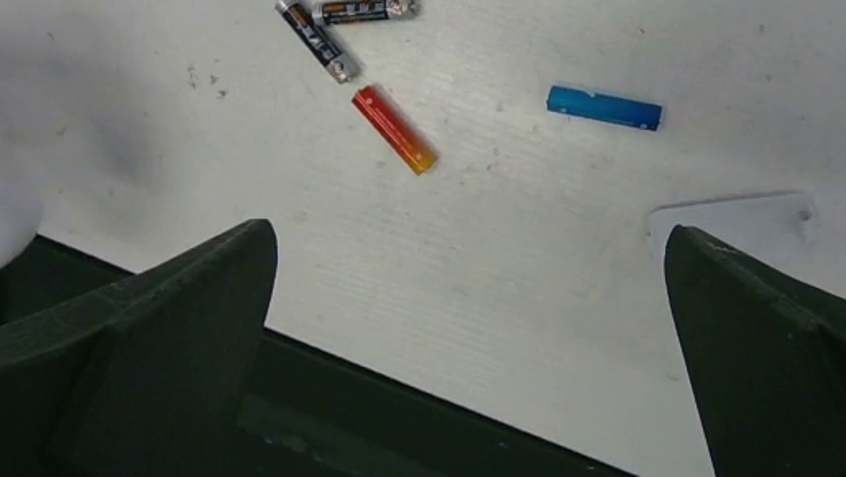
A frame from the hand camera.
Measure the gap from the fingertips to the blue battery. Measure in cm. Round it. 12
